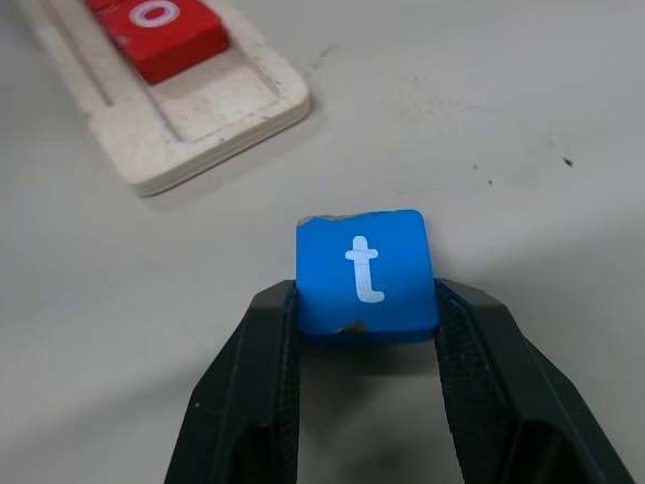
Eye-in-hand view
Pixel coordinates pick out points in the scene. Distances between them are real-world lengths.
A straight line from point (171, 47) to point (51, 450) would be 11.0 centimetres long.
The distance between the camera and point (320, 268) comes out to 9.4 centimetres.
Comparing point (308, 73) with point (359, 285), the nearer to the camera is point (359, 285).
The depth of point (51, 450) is 8.7 centimetres.
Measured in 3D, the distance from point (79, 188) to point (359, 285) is 8.4 centimetres.
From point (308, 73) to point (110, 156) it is 6.3 centimetres.
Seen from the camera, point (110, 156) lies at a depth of 11.8 centimetres.
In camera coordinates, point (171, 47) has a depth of 12.9 centimetres.
